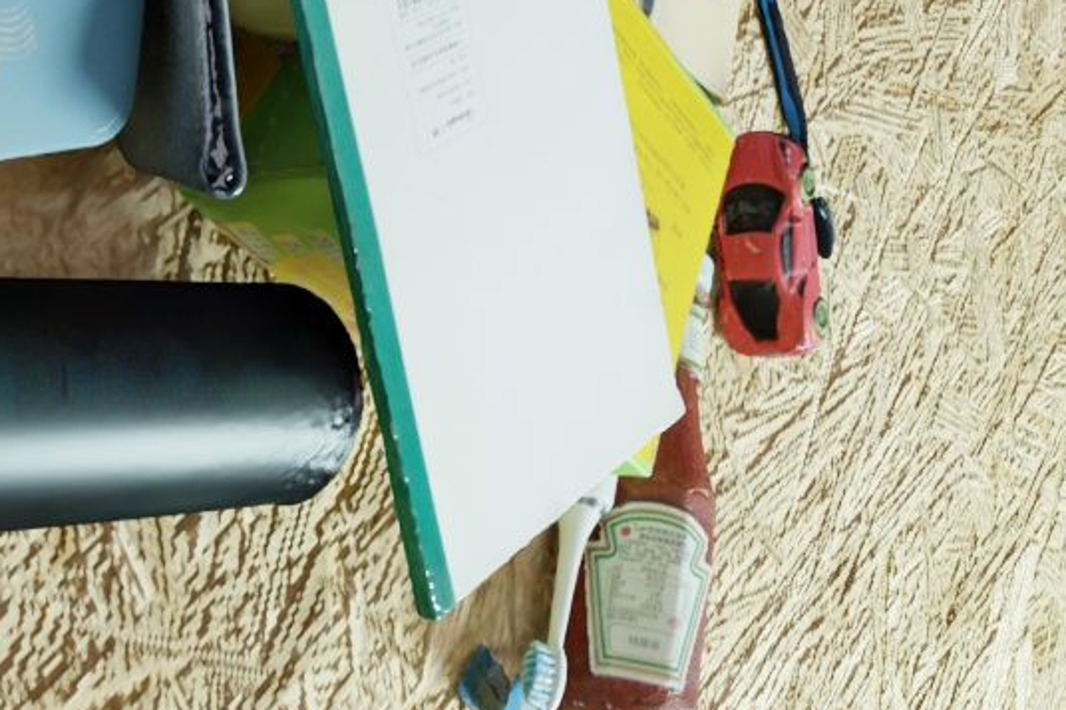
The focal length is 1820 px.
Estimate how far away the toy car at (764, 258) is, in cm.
84.8
